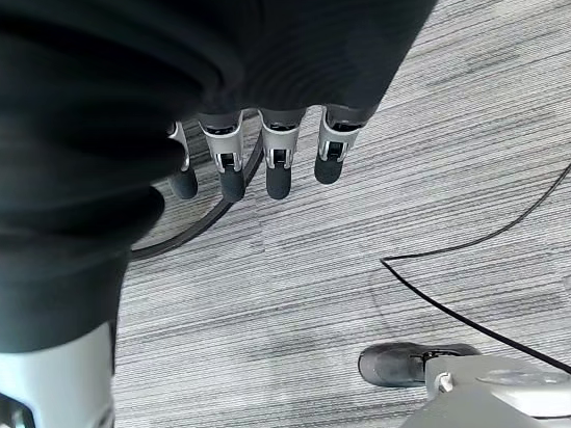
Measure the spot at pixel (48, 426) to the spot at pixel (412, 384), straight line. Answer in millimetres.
approx. 554 mm

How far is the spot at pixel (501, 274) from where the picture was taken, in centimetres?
approx. 57.7 cm

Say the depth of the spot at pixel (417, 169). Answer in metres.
approx. 0.621 m

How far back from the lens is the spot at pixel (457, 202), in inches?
approx. 23.7 in

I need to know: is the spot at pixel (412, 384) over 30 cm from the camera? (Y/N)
Y

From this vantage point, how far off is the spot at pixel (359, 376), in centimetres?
approx. 57.9 cm

